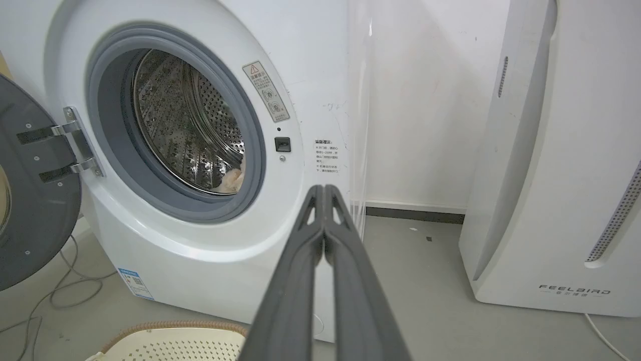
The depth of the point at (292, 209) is 41 cm.
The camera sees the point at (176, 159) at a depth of 58 cm.
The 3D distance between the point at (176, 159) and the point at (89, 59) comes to 25 cm.
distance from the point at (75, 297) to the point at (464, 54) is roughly 134 cm
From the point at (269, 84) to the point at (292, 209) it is 20 cm.
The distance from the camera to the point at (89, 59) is 38 cm.
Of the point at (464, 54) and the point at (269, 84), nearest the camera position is the point at (269, 84).
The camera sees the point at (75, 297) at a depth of 72 cm.
